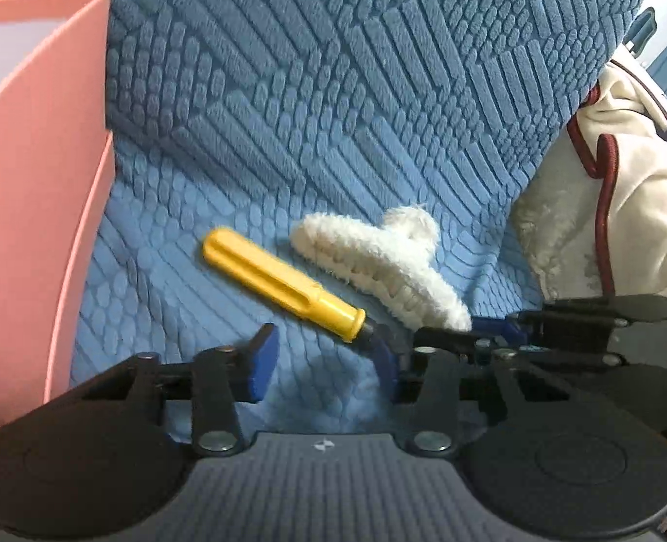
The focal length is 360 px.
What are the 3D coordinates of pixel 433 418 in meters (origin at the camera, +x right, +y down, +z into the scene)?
(0.021, 0.031, 0.071)

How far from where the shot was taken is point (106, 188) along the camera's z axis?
0.170m

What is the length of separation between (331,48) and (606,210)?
9.09 inches

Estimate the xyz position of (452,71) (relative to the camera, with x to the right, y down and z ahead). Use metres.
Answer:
(0.075, -0.123, 0.197)

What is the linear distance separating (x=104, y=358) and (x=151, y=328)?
0.091ft

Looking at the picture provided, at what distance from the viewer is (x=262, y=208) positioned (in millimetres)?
218

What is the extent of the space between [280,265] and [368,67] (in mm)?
120

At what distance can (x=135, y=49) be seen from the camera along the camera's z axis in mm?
138

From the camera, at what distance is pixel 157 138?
0.180 metres

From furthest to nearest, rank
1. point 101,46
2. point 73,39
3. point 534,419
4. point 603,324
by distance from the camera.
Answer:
point 603,324, point 101,46, point 73,39, point 534,419

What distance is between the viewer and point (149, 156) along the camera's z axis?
18.9cm

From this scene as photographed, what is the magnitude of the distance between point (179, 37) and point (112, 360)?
0.507 feet

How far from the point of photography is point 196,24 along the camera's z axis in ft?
0.453

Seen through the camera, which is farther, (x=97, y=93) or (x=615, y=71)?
(x=615, y=71)

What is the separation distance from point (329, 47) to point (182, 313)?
0.155 meters

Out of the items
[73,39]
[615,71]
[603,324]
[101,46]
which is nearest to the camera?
[73,39]

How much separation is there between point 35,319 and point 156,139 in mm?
125

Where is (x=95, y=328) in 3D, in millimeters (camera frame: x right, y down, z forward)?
(-110, 28, 145)

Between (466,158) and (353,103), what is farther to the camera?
(466,158)

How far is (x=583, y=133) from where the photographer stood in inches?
9.72

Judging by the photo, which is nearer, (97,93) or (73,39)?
(73,39)

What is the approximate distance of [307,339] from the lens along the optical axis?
7.39 inches

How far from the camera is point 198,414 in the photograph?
0.071 metres
